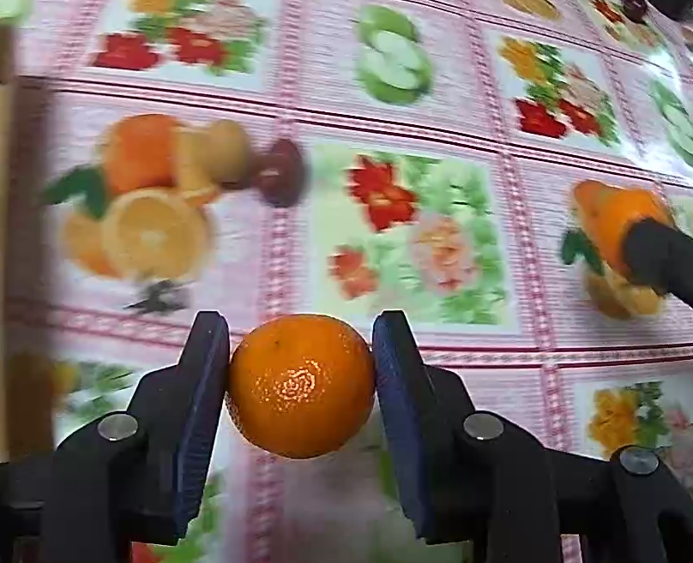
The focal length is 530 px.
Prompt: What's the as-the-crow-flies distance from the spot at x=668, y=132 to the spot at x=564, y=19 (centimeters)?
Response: roughly 12.5 centimeters

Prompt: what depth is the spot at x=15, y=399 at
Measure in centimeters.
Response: 16.1 centimeters, roughly.

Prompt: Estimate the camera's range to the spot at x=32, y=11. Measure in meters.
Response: Close to 0.238 meters.

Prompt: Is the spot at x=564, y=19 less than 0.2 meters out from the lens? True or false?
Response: false

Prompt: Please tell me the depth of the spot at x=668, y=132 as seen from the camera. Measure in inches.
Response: 13.3 inches, roughly.

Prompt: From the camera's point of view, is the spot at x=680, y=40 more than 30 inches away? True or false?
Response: false

